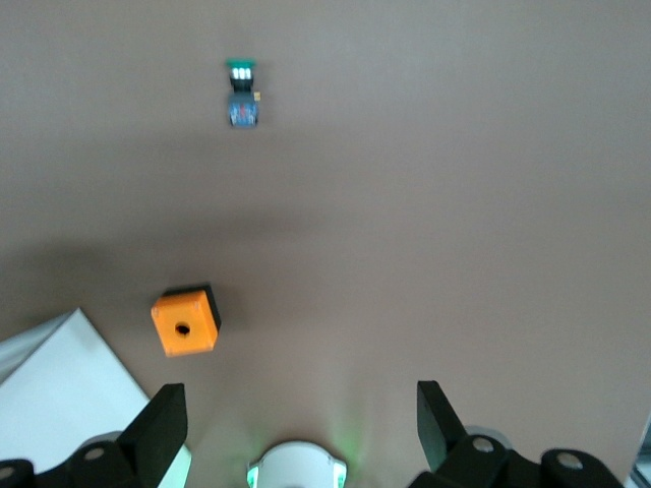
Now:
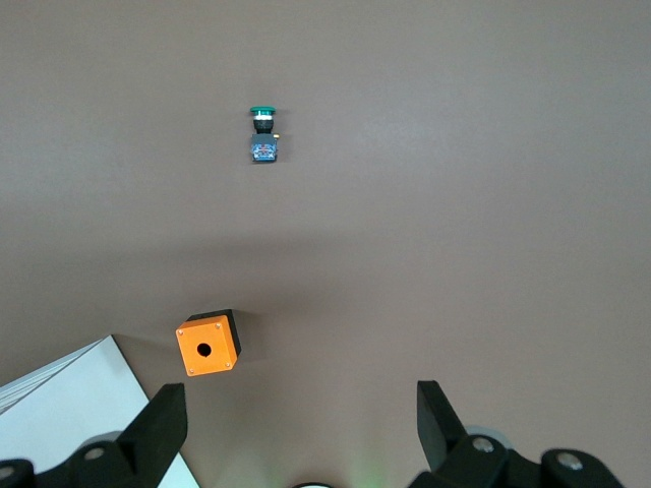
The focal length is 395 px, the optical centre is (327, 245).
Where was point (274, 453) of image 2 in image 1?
[256, 415]
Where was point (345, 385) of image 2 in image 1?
[328, 355]
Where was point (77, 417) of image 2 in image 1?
[51, 405]
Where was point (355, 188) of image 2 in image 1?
[346, 158]
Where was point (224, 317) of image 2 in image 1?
[202, 293]
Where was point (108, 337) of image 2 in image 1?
[76, 311]
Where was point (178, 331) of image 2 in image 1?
[153, 310]
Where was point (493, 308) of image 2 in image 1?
[481, 284]
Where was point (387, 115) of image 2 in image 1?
[385, 74]
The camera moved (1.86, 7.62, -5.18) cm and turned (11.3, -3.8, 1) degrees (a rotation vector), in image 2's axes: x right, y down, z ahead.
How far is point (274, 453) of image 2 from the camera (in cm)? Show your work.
In image 1: (256, 415)
Lens distortion: small
With the camera's turn undone = (256, 415) rotated by (-11.3, 3.8, -1) degrees = (280, 516)
Disparity in y = 516 - 453 = 63 px
Pixels from centre = 516 - 245 = 271 px
Depth = (focal length * move down - pixels from centre * move ahead) / disparity = (395 * 7.62 - 271 * (-5.18)) / 63 = (3009.9 - (-1403.78)) / 63 = 4413.68 / 63 = 70.1 cm
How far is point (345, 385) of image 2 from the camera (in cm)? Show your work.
In image 1: (328, 355)
Lens distortion: small
With the camera's turn undone = (328, 355) rotated by (-11.3, 3.8, -1) degrees = (358, 445)
Disparity in y = 445 - 385 = 60 px
Pixels from centre = 445 - 245 = 200 px
Depth = (focal length * move down - pixels from centre * move ahead) / disparity = (395 * 7.62 - 200 * (-5.18)) / 60 = (3009.9 - (-1036)) / 60 = 4045.9 / 60 = 67.4 cm
